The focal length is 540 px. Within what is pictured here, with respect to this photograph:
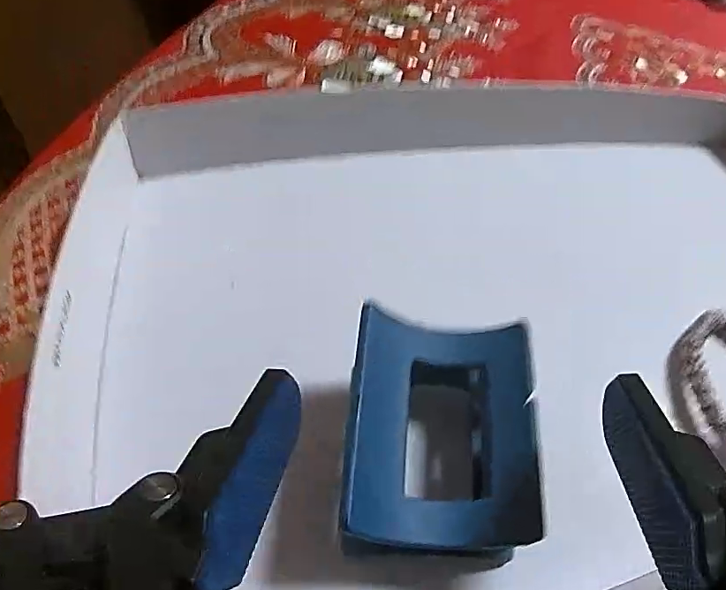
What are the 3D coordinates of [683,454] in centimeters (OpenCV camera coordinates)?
(5.4, 2.9, 7.9)

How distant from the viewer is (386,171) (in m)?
0.242

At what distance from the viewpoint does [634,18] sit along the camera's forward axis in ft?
1.334

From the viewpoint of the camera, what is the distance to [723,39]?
40.7 centimetres

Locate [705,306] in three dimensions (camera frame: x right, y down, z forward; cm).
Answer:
(14.0, 0.7, 19.2)

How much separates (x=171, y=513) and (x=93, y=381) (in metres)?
0.106

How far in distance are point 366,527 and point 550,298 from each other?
0.119 metres

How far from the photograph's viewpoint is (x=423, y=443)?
16.0 cm

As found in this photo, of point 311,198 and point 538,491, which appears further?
point 311,198

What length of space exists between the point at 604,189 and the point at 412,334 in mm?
146

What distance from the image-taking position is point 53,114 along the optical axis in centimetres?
59.9

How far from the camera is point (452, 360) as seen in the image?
148mm

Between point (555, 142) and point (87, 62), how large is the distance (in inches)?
26.35

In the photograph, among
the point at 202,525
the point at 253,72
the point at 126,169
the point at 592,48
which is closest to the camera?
the point at 202,525

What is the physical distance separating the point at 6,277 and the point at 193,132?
0.107 meters

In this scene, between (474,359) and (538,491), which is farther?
(474,359)

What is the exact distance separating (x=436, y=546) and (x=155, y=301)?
132 mm

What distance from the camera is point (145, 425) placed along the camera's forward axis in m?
0.162

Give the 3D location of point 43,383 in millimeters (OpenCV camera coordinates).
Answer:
(-93, 27, 136)

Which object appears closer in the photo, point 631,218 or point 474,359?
point 474,359

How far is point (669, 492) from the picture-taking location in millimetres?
75

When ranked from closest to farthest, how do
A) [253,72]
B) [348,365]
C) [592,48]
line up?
1. [348,365]
2. [253,72]
3. [592,48]

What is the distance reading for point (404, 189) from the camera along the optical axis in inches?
9.22
